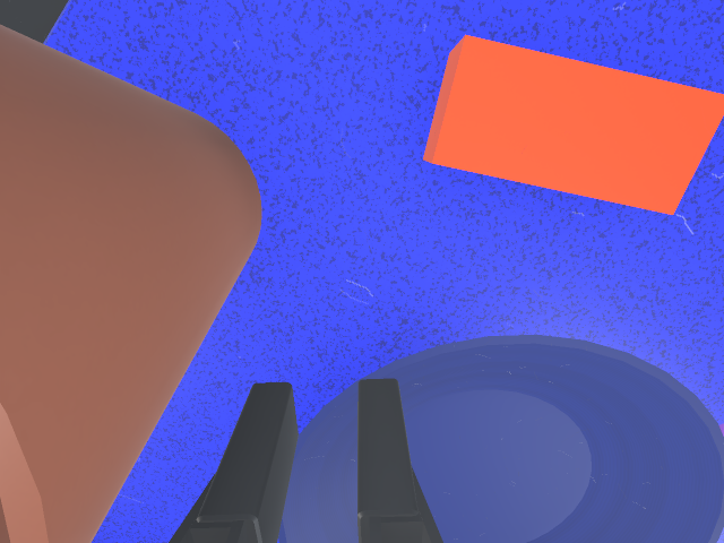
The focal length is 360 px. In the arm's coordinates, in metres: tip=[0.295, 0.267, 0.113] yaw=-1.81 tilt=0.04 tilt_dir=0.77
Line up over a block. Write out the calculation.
Block: at (570, 125)
Going straight down, the gripper lands at: (341, 327)
Error right in the picture ~ 0.063 m
Error up in the picture ~ 0.067 m
Picture right, in the arm's axes = (cos(yaw), sin(yaw)) = (cos(-1.81), sin(-1.81)) = (-0.237, -0.972)
Picture up, in the arm's axes = (-sin(yaw), cos(yaw)) = (0.972, -0.237)
Move = error right * picture right + error up * picture up = 0.063 * (-0.237, -0.972) + 0.067 * (0.972, -0.237) = (0.050, -0.077) m
New position = tip + move = (0.295, 0.267) + (0.050, -0.077) = (0.345, 0.190) m
Distance to move = sqrt(0.050**2 + (-0.077)**2) = 0.092 m
Lined up before moving (within 0.02 m)? 0.092 >= 0.02, so no
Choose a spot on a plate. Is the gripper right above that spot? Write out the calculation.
Plate: at (526, 448)
Going straight down, the gripper lands at: (341, 327)
Error right in the picture ~ 0.073 m
Error up in the picture ~ -0.053 m
Picture right, in the arm's axes = (cos(yaw), sin(yaw)) = (cos(-1.81), sin(-1.81)) = (-0.237, -0.972)
Picture up, in the arm's axes = (-sin(yaw), cos(yaw)) = (0.972, -0.237)
Move = error right * picture right + error up * picture up = 0.073 * (-0.237, -0.972) + (-0.053) * (0.972, -0.237) = (-0.069, -0.058) m
New position = tip + move = (0.295, 0.267) + (-0.069, -0.058) = (0.226, 0.209) m
Distance to move = sqrt((-0.069)**2 + (-0.058)**2) = 0.090 m
Lined up (within 0.02 m)? 0.090 >= 0.02, so no
